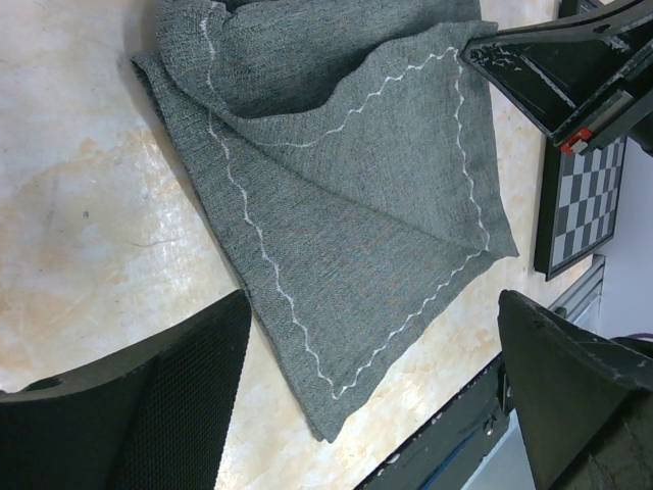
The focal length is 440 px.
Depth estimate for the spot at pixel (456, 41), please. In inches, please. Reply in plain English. The z-distance from the camera to the spot at pixel (456, 41) is 11.2in.
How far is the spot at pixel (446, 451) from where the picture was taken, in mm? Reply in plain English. The depth of the spot at pixel (446, 451) is 428mm.
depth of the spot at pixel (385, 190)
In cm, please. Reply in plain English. Looking through the camera, the spot at pixel (385, 190) is about 28.6cm away.
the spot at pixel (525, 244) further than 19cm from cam yes
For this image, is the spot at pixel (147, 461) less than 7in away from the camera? yes
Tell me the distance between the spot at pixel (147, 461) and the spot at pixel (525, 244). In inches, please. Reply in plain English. Going straight from the spot at pixel (147, 461) to the spot at pixel (525, 244) covers 18.9in.
